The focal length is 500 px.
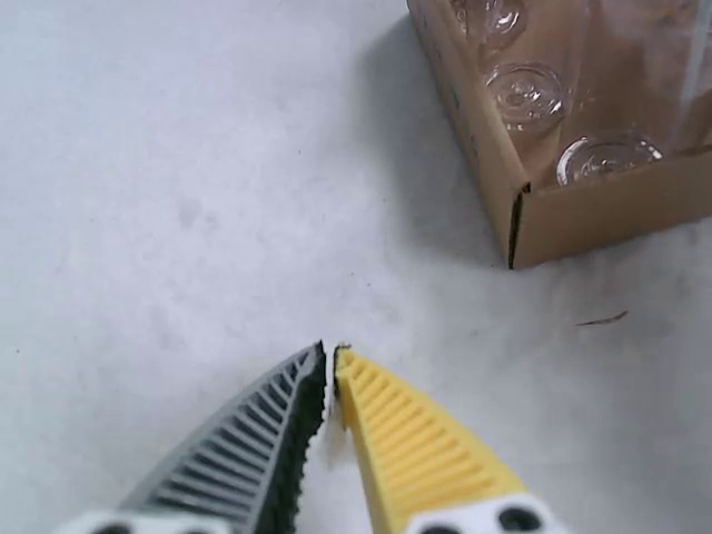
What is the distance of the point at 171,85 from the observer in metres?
0.260

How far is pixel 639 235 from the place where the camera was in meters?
0.173

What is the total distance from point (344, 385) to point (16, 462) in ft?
0.482

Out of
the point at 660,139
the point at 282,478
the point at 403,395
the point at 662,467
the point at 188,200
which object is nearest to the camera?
the point at 282,478

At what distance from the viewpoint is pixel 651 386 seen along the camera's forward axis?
154 mm

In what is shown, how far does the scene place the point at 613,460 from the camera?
14.8cm

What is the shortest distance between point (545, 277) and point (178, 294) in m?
0.141

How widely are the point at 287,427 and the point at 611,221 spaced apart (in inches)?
4.67

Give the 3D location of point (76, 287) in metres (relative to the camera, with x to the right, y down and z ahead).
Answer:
(-0.121, 0.008, 0.216)

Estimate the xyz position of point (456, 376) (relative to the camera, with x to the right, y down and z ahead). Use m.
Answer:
(0.033, 0.036, 0.167)

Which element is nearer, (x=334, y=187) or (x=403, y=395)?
(x=403, y=395)

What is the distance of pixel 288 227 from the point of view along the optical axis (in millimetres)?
207

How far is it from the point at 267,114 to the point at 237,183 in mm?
39

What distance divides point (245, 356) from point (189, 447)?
93 mm

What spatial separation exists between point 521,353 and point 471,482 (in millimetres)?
87

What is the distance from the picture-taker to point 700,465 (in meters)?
0.142

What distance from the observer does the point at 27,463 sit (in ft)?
0.608

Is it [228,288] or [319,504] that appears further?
[228,288]

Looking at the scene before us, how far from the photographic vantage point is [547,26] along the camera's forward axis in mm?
219

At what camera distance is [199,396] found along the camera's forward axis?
18.3cm

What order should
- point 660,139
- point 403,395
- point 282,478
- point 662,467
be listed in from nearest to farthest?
point 282,478 < point 403,395 < point 662,467 < point 660,139

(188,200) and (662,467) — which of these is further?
(188,200)

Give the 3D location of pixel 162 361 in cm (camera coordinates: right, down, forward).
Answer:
(-7.4, 3.5, 19.3)
